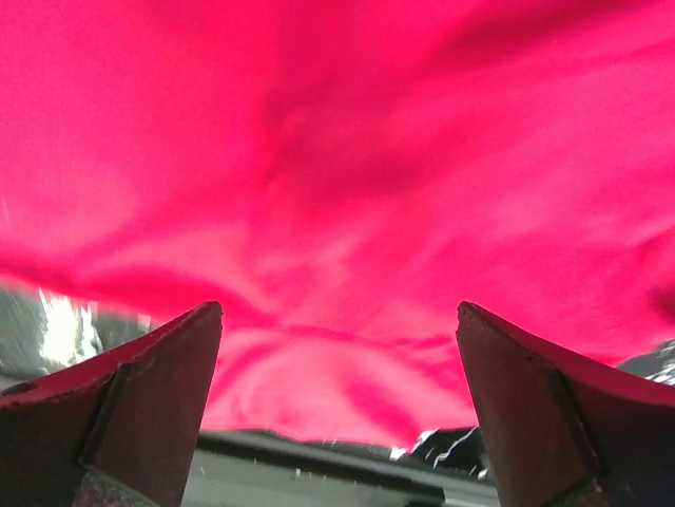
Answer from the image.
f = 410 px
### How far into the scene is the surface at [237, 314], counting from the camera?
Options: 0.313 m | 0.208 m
0.208 m

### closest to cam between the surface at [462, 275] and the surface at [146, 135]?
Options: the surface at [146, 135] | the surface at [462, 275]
the surface at [146, 135]

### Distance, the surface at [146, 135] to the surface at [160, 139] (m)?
0.005 m.

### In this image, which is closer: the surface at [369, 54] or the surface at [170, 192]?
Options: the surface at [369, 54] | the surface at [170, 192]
the surface at [369, 54]

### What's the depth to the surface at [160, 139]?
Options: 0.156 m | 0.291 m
0.156 m

